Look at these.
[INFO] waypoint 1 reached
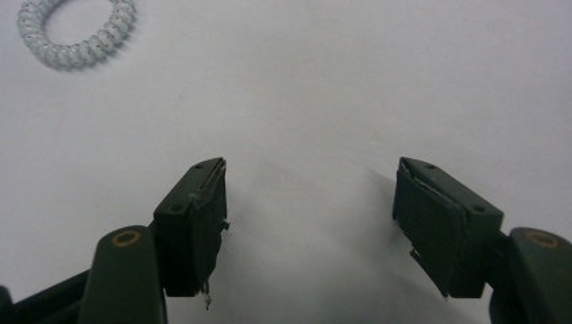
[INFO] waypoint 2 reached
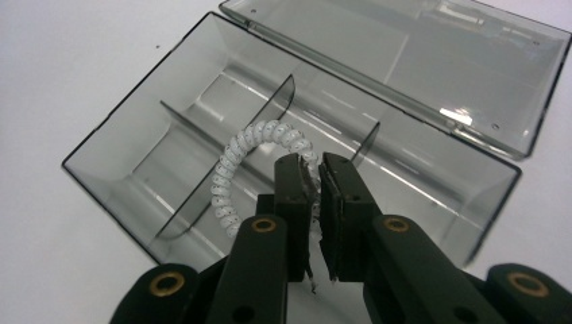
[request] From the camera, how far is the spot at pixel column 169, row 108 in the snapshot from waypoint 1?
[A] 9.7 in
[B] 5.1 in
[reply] B
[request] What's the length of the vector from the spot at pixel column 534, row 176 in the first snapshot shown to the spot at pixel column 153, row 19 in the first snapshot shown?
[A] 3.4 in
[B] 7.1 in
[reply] B
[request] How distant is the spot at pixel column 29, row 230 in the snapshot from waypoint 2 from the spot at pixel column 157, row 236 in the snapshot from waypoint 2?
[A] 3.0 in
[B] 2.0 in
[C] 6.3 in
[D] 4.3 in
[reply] D
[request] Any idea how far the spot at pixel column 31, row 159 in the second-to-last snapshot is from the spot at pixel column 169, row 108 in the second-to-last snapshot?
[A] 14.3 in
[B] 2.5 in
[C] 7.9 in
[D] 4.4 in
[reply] B
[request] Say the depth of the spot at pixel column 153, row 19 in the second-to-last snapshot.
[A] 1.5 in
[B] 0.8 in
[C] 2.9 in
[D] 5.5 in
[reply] D
